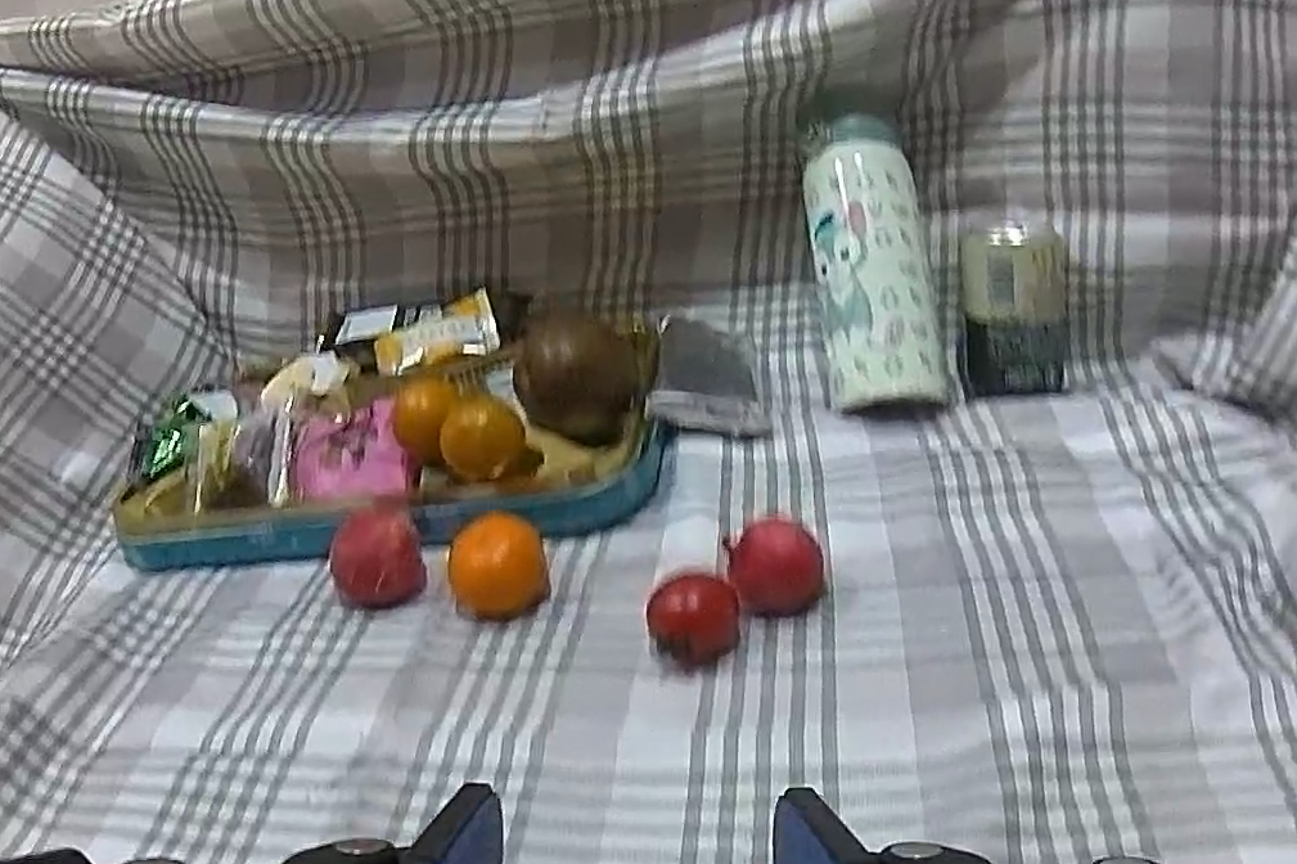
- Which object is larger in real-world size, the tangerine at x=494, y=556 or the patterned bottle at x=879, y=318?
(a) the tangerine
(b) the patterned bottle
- b
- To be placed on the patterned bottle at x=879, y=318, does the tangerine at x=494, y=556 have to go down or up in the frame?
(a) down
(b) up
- b
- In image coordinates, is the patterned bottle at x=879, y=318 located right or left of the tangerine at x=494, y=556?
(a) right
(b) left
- a
